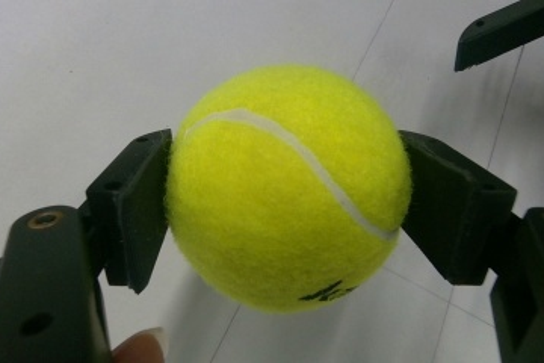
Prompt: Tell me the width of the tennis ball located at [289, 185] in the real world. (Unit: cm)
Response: 6.8 cm or so.

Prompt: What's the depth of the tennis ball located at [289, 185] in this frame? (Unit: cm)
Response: Approximately 7.6 cm.

